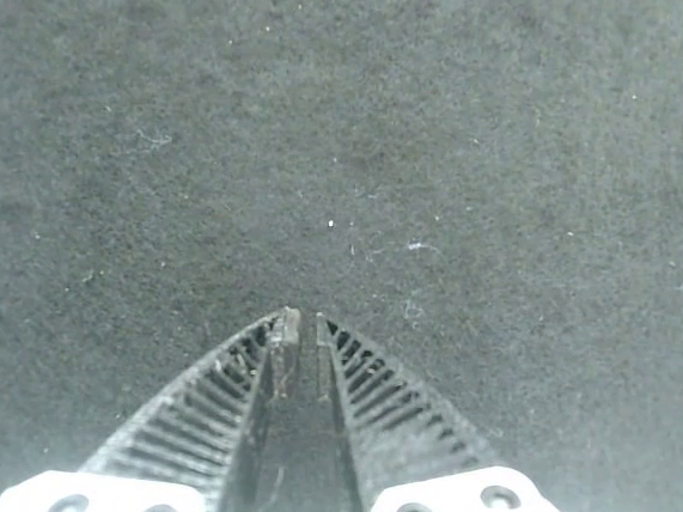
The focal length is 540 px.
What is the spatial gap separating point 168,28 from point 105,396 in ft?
0.361

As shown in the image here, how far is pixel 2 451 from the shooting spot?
0.152 m

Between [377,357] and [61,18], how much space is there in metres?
0.142

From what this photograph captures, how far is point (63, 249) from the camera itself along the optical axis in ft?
0.514

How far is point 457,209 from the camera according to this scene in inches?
6.13

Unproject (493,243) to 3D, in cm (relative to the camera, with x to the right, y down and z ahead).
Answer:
(4.3, -0.4, 15.5)

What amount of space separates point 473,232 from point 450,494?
0.297ft

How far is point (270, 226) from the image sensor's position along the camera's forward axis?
0.514 feet

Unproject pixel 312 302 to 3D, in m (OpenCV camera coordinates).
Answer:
(-0.008, 0.013, 0.155)

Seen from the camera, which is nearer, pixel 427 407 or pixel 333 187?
pixel 427 407

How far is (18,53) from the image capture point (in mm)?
162

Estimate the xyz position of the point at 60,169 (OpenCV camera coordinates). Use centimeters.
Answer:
(-8.4, -2.6, 15.9)

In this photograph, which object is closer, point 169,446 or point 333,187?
point 169,446

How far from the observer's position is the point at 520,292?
0.502 feet

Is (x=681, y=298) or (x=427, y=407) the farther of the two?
(x=681, y=298)

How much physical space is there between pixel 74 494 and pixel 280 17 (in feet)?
0.452

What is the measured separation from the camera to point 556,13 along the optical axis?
16.1 cm

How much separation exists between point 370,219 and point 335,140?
0.026 m

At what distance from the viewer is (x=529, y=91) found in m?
0.159

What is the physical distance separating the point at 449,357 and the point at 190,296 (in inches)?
2.95

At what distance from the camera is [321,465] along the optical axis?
14.2 cm
